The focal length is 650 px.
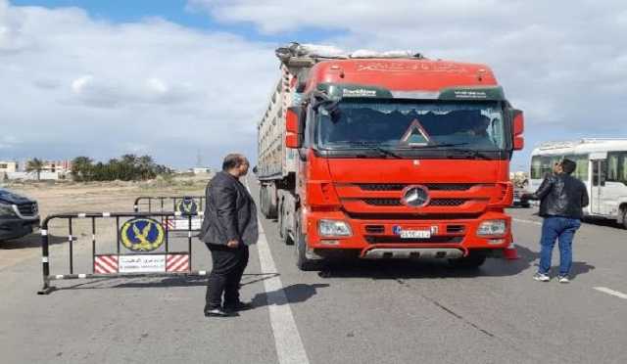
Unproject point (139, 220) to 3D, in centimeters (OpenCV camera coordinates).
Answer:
(-228, 51, 848)

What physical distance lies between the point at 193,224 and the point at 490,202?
7.65m

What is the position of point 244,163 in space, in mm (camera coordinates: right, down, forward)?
(-747, -196, 6996)

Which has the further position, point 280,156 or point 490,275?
point 280,156

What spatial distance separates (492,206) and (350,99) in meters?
2.41

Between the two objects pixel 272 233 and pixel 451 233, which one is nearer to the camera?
pixel 451 233

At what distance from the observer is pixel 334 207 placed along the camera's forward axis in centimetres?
852

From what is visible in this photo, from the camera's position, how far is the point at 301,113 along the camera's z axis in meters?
9.11

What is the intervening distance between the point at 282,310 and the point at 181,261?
6.55 feet

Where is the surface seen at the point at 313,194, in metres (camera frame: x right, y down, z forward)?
(0.01, 0.16, 8.48)

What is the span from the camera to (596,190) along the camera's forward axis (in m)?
20.0

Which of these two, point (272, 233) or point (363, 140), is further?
point (272, 233)

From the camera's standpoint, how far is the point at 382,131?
338 inches

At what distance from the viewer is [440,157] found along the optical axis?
8484 millimetres

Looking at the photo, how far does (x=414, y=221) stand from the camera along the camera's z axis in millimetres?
8539

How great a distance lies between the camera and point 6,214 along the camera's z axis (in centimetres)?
1291

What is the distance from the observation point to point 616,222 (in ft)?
66.2

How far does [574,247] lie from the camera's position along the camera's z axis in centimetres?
1365

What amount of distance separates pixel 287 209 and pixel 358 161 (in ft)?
12.0

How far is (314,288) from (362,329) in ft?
7.51

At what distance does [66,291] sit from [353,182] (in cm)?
395
